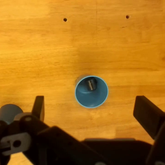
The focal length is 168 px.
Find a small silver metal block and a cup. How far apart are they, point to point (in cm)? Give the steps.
Small silver metal block: pixel (91, 84), depth ≈ 44.9 cm
Cup: pixel (91, 99), depth ≈ 43.2 cm
Difference in the image plane ≈ 4.0 cm
Depth difference = 44.9 − 43.2 = 1.7 cm
Distance = √(difference in the image plane² + depth difference²) = √(4.0² + 1.7²) = 4.3 cm
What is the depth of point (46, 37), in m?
0.43
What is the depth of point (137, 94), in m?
0.46
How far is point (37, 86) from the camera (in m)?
0.46
